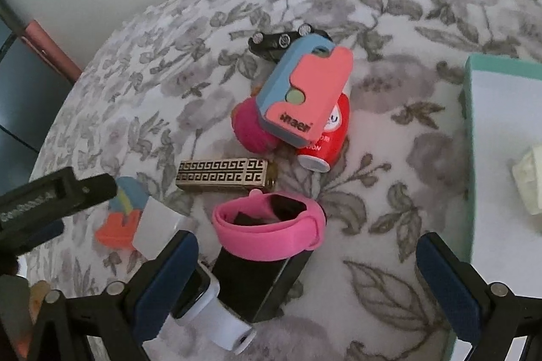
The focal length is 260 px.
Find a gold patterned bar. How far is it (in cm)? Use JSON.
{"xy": [225, 175], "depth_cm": 17.1}
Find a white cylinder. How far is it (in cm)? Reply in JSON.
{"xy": [215, 316], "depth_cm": 10.4}
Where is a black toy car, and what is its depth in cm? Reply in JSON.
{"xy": [275, 43], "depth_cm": 20.1}
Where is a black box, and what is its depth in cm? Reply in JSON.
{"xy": [257, 282], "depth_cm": 12.1}
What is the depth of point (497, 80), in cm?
14.1
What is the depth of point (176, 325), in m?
0.146
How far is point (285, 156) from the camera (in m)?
0.181
